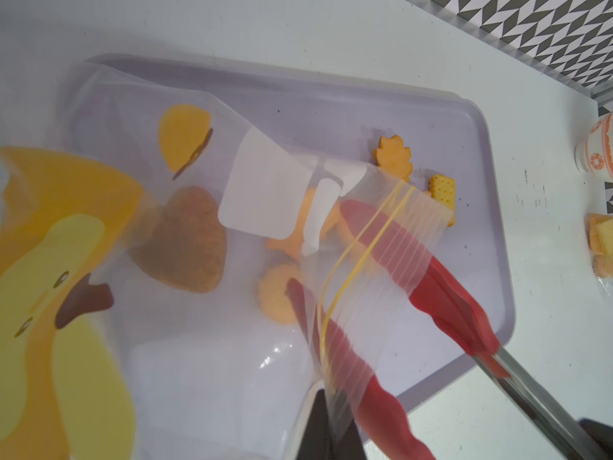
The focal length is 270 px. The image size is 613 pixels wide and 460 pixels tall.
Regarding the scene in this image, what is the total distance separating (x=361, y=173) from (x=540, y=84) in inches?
16.75

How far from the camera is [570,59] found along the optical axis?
17.09 inches

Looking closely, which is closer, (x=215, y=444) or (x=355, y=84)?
(x=215, y=444)

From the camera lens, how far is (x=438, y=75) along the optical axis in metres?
0.307

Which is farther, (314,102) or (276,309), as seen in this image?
(314,102)

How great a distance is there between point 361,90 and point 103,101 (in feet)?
0.647

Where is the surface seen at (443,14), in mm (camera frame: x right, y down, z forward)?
(162, -239, 323)

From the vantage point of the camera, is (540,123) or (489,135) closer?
(489,135)

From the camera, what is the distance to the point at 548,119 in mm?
441

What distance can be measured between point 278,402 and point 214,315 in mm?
76

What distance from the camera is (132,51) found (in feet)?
0.541

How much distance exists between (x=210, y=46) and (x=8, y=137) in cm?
12.2

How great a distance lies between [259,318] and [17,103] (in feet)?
0.549

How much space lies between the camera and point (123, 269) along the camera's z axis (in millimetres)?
148

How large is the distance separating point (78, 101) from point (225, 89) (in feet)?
0.271

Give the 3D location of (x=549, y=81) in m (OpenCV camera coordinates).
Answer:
(0.395, -0.226, 0.434)

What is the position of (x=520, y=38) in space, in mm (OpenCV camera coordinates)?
(305, -254, 383)

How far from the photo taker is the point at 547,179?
0.418 meters

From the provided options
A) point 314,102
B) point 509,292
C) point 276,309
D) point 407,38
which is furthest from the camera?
point 509,292

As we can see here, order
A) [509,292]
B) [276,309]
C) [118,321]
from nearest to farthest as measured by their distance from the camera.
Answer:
[118,321] < [276,309] < [509,292]

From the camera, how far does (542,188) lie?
40.8 cm

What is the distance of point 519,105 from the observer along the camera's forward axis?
1.297ft

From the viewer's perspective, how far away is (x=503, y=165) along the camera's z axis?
35.6 centimetres
